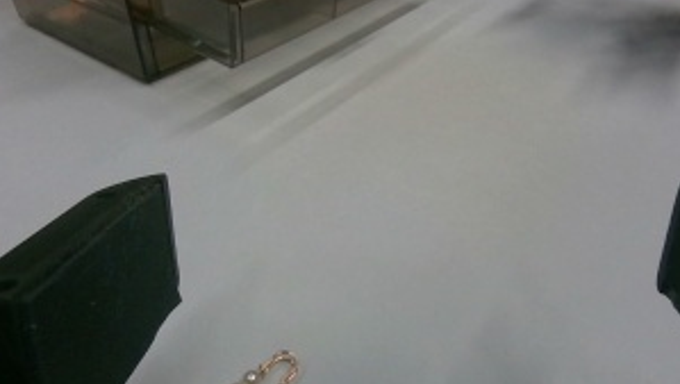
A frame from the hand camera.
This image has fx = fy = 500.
more distant of point (658, 146) / point (658, 230) = point (658, 146)
distance camera to point (319, 278) (inches) = 7.4
nearer the camera, point (224, 355) or point (62, 3) = point (224, 355)
point (487, 235) camera distance (inches) = 8.1
point (128, 126) depth value (inches) = 10.1
point (658, 230) / point (319, 278) distance (inches) = 5.9
